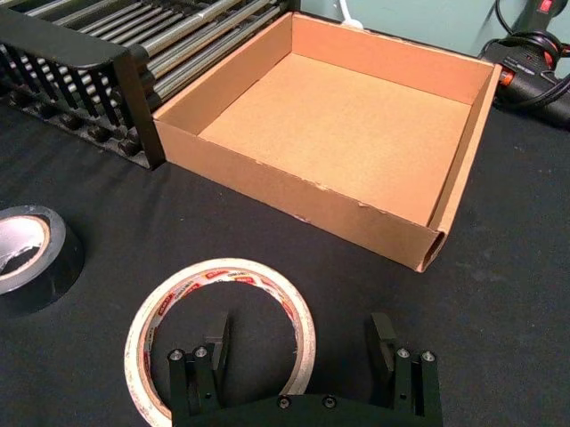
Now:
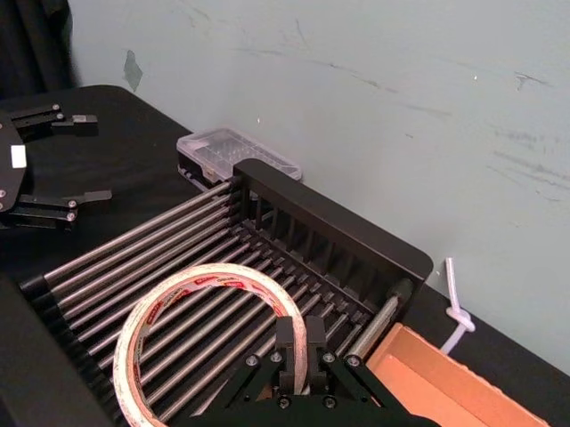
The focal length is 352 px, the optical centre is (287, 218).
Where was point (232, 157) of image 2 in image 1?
out of view
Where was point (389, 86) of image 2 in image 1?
out of view
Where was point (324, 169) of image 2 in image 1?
out of view
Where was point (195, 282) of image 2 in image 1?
moved
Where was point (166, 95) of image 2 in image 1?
out of view
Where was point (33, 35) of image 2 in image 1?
out of view
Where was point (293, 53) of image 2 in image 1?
out of view
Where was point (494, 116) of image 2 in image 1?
out of view
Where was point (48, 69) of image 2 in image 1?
out of view
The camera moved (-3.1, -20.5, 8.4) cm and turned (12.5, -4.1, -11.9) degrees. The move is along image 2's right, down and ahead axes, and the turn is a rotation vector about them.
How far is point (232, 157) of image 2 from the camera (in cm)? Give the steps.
Same point in image 1: out of view, so can't triangulate
Depth ~ 45.3 cm
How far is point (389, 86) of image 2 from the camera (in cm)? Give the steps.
Same point in image 1: out of view, so can't triangulate
Depth ~ 33.2 cm
